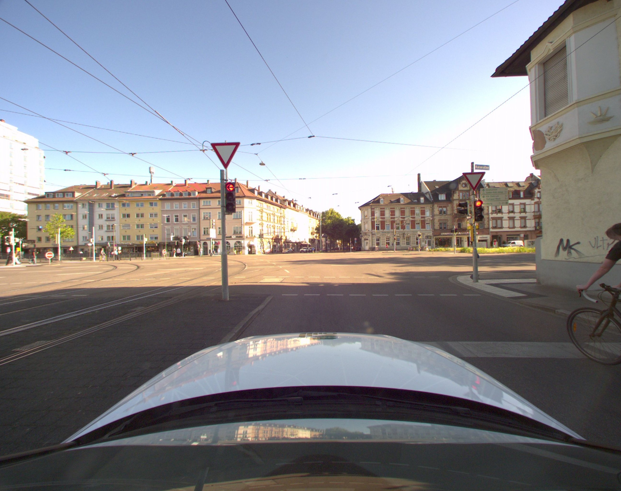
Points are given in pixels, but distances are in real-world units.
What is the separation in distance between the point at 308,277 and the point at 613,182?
954 centimetres

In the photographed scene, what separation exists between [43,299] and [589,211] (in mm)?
15576

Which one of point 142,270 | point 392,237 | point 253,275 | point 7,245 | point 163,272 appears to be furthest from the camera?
point 7,245

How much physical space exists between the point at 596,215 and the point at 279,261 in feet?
62.4

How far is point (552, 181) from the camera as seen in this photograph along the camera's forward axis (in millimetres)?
7178

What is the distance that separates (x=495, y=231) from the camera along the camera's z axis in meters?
56.9

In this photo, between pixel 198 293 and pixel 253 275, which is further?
pixel 253 275

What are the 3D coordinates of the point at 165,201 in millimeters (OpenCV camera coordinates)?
(-37502, -10492, 58485)

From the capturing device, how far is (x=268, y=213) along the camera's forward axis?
6615 cm

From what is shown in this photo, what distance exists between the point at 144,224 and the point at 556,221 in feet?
236

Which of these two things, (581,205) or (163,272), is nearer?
(581,205)

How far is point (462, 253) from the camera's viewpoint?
27.8 m

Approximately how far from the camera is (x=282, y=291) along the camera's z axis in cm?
754

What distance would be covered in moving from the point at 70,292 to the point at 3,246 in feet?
324

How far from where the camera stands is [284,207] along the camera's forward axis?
7459 cm

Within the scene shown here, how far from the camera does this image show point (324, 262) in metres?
19.2

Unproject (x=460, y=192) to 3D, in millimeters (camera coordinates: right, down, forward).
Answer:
(35426, -12479, 56496)

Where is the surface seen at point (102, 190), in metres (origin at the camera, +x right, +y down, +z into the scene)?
(-57.28, -14.29, 62.60)

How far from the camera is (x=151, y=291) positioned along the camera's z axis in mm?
7797

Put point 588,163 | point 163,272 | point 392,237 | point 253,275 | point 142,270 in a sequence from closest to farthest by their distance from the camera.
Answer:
point 588,163, point 253,275, point 163,272, point 142,270, point 392,237

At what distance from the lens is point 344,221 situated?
7019cm

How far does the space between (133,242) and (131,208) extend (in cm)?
822
